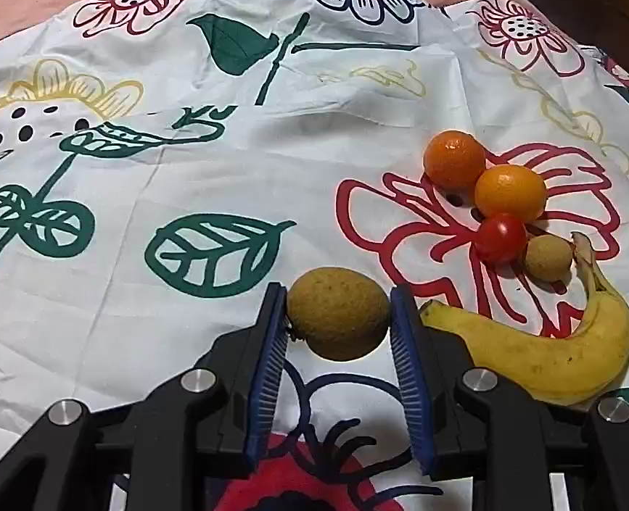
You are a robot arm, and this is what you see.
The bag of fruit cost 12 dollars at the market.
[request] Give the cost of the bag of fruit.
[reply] 12 dollars.
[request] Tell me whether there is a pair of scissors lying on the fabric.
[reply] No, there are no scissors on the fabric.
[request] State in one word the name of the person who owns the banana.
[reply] Can't tell; the photo doesn't show who owns it.
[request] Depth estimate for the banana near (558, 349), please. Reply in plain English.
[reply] In this image, the depth of the banana near (558, 349) is roughly 16.3 cm.
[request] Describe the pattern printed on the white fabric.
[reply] Colorful outlined flowers and leaves.
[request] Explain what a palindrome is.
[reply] A palindrome is a word or phrase that reads the same forwards and backwards.
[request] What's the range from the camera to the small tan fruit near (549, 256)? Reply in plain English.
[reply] In camera coordinates, the small tan fruit near (549, 256) has a depth of 22.0 cm.
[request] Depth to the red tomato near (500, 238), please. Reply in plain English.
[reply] In camera coordinates, the red tomato near (500, 238) has a depth of 22.6 cm.
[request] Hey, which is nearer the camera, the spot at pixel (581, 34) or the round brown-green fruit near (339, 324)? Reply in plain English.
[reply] In the depth comparison of the spot at pixel (581, 34) and the round brown-green fruit near (339, 324), the closer one is the round brown-green fruit near (339, 324).
